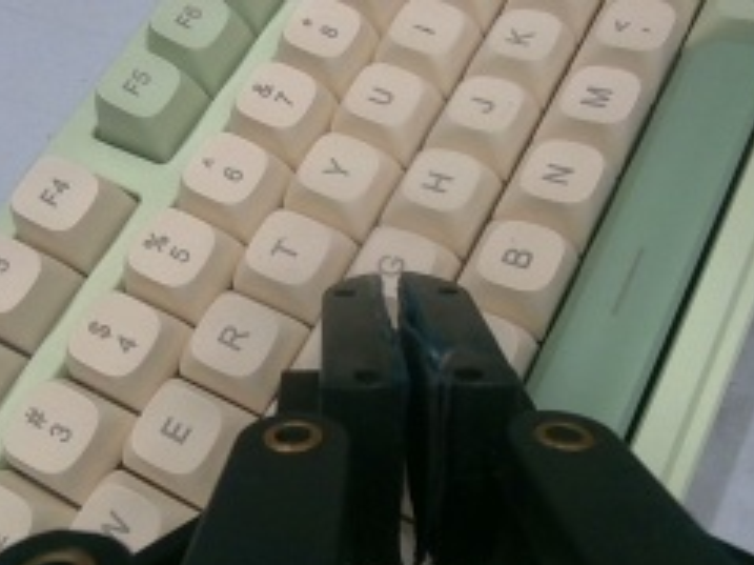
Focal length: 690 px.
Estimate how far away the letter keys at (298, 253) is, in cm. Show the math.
Physical size ≈ 1.7 cm
Edge pixels: (275, 304), (314, 221)
Size in the image = √((314 - 275)² + (304 - 221)²) = 92 px
Depth = focal length × physical size / size in the image = 690 × 1.7 / 92 = 12.8 cm
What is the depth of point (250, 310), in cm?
12.0
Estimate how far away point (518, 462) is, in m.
0.071
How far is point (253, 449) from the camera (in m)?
0.073
